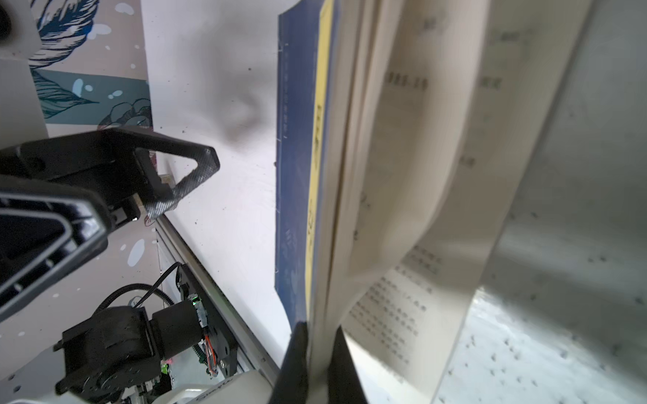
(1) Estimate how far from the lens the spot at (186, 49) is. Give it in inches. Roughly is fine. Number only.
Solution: 11
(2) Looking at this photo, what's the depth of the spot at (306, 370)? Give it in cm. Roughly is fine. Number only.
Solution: 7
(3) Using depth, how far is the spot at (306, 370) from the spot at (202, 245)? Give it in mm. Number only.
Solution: 342
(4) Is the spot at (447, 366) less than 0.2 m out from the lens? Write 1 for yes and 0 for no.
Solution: 1
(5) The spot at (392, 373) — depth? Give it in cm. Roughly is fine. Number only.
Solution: 15
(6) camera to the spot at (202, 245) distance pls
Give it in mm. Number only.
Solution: 366
